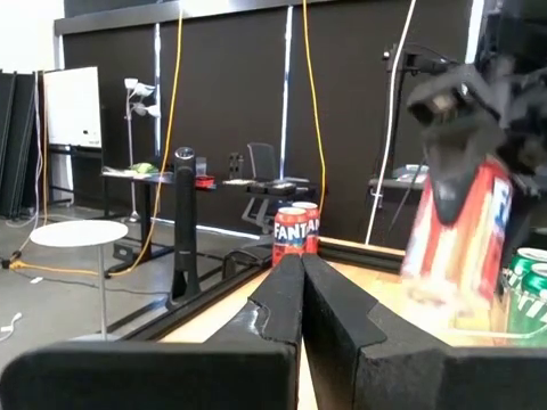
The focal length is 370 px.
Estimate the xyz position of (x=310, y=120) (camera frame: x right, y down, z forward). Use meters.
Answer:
(0.297, -0.692, 3.028)

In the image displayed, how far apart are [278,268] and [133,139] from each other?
404.4 centimetres

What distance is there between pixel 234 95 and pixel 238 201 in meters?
0.968

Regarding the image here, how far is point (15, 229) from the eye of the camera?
3676 millimetres

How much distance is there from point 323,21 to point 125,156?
2.391 meters

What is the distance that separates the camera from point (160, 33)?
3.528 m

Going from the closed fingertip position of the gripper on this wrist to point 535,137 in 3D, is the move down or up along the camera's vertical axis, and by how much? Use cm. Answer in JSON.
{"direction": "up", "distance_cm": 7.3}

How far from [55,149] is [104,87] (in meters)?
0.929

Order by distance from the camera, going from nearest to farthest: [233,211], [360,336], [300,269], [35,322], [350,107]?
[360,336] → [300,269] → [35,322] → [350,107] → [233,211]

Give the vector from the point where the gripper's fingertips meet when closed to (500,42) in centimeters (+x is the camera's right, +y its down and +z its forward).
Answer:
(18.5, -15.7, 20.6)

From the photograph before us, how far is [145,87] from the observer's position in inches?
142.42

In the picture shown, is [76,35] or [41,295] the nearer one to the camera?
[41,295]

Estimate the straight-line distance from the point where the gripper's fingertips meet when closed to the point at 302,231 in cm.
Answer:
57.1

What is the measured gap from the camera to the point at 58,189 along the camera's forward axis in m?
4.245

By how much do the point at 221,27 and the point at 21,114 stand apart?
2.426m

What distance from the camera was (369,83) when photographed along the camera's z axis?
278.9cm

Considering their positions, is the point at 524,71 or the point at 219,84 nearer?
the point at 524,71

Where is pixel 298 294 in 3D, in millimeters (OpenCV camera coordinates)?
(5, 19, 79)

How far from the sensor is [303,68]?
3.001m

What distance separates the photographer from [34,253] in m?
3.082

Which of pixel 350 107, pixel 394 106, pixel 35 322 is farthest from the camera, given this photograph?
pixel 350 107

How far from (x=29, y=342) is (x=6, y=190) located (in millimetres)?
2828

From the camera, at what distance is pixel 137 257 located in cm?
300.4

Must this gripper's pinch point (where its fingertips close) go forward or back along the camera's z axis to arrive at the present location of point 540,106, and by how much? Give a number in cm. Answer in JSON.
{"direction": "forward", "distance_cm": 17.8}

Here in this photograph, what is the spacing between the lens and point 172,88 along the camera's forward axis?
3.575m

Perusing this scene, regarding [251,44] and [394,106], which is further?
[251,44]

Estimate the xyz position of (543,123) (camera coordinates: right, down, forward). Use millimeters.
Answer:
(205, -62, 287)
